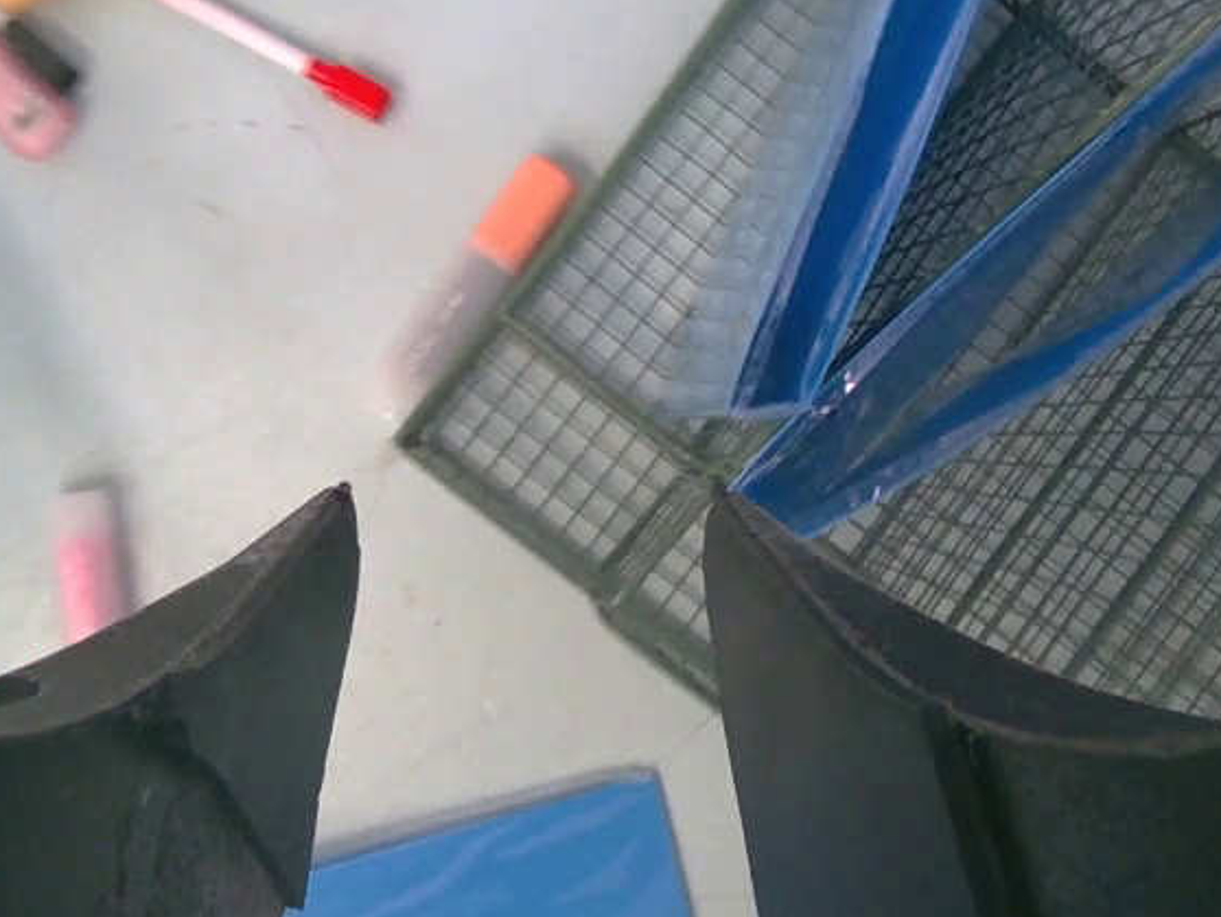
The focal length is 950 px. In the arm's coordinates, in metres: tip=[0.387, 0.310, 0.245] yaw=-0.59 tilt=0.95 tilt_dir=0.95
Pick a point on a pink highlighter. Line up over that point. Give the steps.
Pink highlighter: at (12, 101)
Going straight down, the gripper lands at: (507, 475)
Offset right in the picture ~ -0.194 m
Offset up in the picture ~ 0.144 m
Picture right, in the arm's axes = (cos(yaw), sin(yaw)) = (cos(-0.59), sin(-0.59)) = (0.831, -0.556)
Picture up, in the arm's axes = (-sin(yaw), cos(yaw)) = (0.556, 0.831)
Move = offset right * picture right + offset up * picture up = -0.194 * (0.831, -0.556) + 0.144 * (0.556, 0.831) = (-0.081, 0.228) m
Goal = tip + move = (0.387, 0.310) + (-0.081, 0.228) = (0.306, 0.538) m
Distance to move = sqrt((-0.081)**2 + 0.228**2) = 0.242 m
Lined up to begin with (within 0.02 m)? 0.242 >= 0.02, so no
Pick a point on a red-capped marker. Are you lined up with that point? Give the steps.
Red-capped marker: at (349, 86)
Going straight down, the gripper lands at: (507, 475)
Offset right in the picture ~ -0.064 m
Offset up in the picture ~ 0.153 m
Picture right, in the arm's axes = (cos(yaw), sin(yaw)) = (cos(-0.59), sin(-0.59)) = (0.831, -0.556)
Picture up, in the arm's axes = (-sin(yaw), cos(yaw)) = (0.556, 0.831)
Move = offset right * picture right + offset up * picture up = -0.064 * (0.831, -0.556) + 0.153 * (0.556, 0.831) = (0.032, 0.163) m
Goal = tip + move = (0.387, 0.310) + (0.032, 0.163) = (0.419, 0.473) m
Distance to move = sqrt(0.032**2 + 0.163**2) = 0.166 m
Lined up (within 0.02 m)? 0.166 >= 0.02, so no
